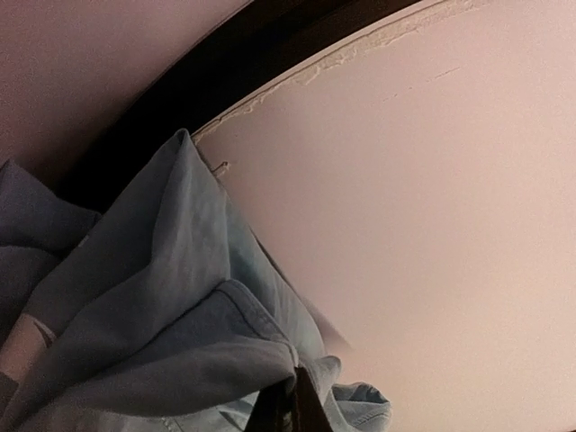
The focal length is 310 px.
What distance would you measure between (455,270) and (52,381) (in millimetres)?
225

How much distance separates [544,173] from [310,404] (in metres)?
0.17

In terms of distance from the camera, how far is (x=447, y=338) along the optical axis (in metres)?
0.24

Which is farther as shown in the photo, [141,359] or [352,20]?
[352,20]

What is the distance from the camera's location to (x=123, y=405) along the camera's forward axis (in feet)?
0.21

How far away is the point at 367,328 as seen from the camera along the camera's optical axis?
0.809 feet

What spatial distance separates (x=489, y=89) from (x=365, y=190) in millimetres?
87

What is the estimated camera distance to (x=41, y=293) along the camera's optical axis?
69 mm

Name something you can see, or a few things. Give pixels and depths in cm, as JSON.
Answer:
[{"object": "pale blue garment", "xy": [162, 297], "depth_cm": 8.1}]

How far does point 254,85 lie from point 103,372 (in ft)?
0.41

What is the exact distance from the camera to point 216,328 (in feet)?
0.30

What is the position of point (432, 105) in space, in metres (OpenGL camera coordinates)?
(0.074, 0.054, -0.130)

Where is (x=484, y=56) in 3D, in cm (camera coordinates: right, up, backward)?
(9.5, 7.4, -10.8)

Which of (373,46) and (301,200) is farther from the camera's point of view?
(301,200)

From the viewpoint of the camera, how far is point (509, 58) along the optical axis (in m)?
0.10

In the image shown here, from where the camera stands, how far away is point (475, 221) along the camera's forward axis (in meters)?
0.16

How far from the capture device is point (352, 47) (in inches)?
4.83

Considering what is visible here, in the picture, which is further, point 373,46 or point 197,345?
point 373,46
